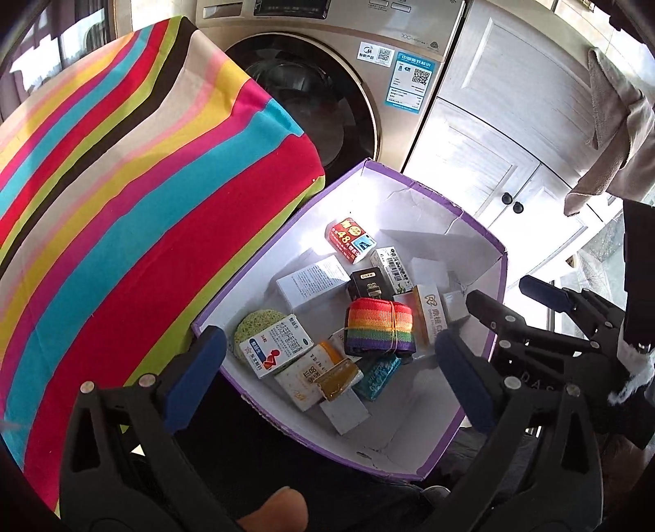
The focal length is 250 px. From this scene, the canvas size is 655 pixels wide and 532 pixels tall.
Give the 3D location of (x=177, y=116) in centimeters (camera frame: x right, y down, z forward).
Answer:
(-21.7, -19.9, 26.9)

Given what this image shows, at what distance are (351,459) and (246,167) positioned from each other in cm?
28.5

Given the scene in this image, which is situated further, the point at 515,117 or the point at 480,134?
the point at 480,134

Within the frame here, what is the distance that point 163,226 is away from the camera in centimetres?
18.5

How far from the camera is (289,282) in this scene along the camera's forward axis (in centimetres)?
29.3

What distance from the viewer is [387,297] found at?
0.299m

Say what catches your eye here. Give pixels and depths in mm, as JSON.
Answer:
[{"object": "rainbow strap roll", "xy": [380, 330], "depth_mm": 243}, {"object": "striped cloth", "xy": [123, 213], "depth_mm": 185}, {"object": "purple-edged box", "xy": [426, 192], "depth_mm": 312}]

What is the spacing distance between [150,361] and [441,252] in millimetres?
379

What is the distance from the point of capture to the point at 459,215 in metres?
0.304

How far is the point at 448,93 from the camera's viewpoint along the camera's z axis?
1.213 ft

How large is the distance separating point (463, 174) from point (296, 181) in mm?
430

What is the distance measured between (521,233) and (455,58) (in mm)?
435

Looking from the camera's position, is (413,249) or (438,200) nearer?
(438,200)

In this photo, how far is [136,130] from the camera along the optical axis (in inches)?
9.87

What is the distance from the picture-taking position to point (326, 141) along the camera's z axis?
565 millimetres

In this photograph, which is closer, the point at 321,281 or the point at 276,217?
the point at 276,217

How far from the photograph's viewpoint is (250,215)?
0.207 metres

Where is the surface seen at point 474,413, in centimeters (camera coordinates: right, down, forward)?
(5.0, 5.5, 6.5)
